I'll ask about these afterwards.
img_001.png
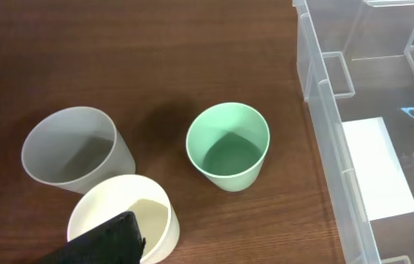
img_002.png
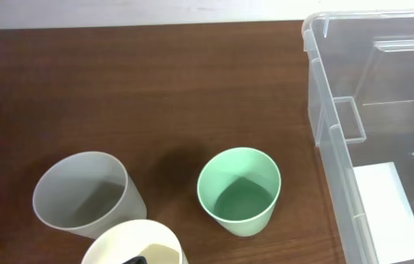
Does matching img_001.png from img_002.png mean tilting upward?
no

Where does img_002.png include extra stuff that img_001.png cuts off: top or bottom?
top

